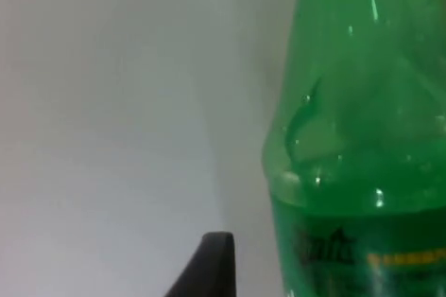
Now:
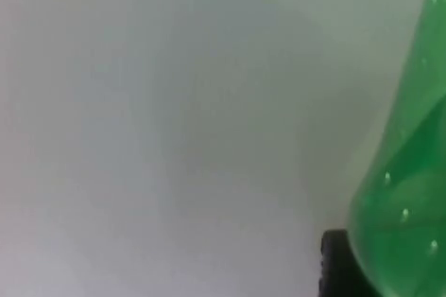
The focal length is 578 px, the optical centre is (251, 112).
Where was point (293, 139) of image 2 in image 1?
[253, 89]
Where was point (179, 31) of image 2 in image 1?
[170, 11]
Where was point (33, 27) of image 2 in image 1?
[67, 9]
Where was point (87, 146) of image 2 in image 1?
[105, 94]
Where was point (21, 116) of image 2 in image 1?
[58, 73]
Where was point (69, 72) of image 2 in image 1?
[92, 41]
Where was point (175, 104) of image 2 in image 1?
[168, 64]
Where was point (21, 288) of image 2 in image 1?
[58, 198]
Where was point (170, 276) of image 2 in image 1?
[166, 190]
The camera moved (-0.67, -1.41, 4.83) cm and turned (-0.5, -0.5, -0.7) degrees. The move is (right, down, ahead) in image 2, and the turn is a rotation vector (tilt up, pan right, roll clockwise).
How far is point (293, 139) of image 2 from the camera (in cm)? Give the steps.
Same point in image 1: (253, 89)
Lens distortion: small
With the camera's turn undone = (253, 89) rotated by (0.5, 0.5, 0.7) degrees = (258, 84)
Parallax in y = 84 - 139 = -55 px
Pixels from centre = 84 - 112 = -28 px
Depth = (focal length · move down - pixels from centre · move ahead) / parallax = (578 · (-1.41) - (-28) · 4.83) / (-55) = (-814.98 - (-135.24)) / (-55) = -679.74 / (-55) = 12.4 cm
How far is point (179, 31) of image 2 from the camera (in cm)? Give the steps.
Same point in image 1: (170, 11)
Lens distortion: small
With the camera's turn undone = (170, 11) rotated by (0.5, 0.5, 0.7) degrees = (176, 5)
Parallax in y = 5 - 31 = -26 px
Pixels from centre = 5 - 112 = -107 px
Depth = (focal length · move down - pixels from centre · move ahead) / parallax = (578 · (-1.41) - (-107) · 4.83) / (-26) = (-814.98 - (-516.81)) / (-26) = -298.17 / (-26) = 11.5 cm
